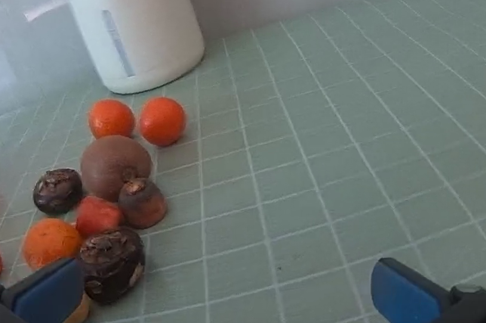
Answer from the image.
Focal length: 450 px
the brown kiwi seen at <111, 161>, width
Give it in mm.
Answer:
I'd say 51 millimetres.
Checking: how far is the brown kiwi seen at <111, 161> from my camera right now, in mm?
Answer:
Looks like 300 millimetres.
